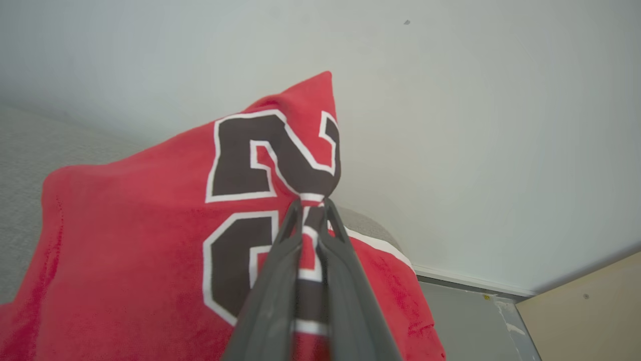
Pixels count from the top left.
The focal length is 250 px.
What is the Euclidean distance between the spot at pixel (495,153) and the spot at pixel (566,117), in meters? 0.110m
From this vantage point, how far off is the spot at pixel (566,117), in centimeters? 36.4cm
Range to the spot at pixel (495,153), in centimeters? 40.5cm
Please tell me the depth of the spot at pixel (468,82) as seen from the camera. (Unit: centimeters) 32.9cm
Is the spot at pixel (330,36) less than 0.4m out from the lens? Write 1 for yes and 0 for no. 1
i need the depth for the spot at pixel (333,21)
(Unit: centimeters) 28.1cm
